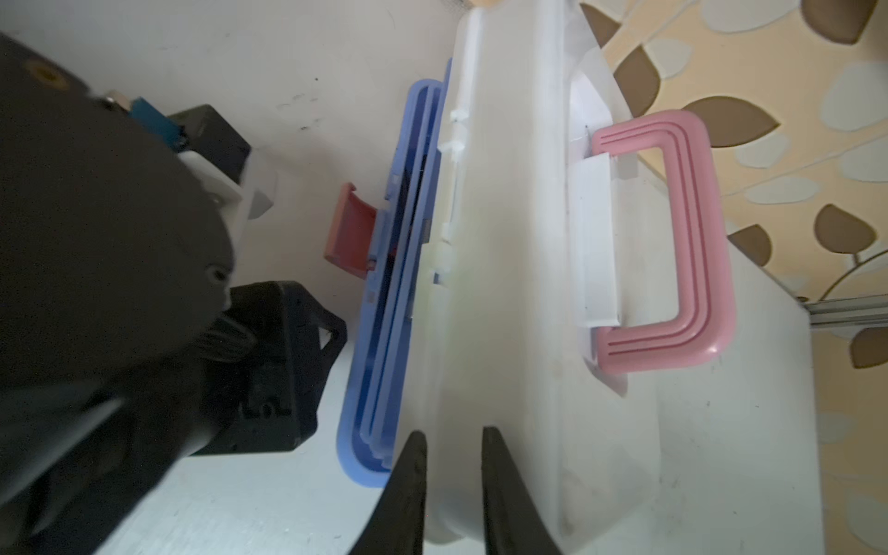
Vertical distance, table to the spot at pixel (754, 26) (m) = 0.16
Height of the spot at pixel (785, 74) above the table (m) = 0.15
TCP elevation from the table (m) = 0.17
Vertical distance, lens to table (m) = 0.26
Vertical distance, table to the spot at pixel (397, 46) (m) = 0.00
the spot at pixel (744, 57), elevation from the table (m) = 0.14
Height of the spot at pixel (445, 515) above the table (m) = 0.16
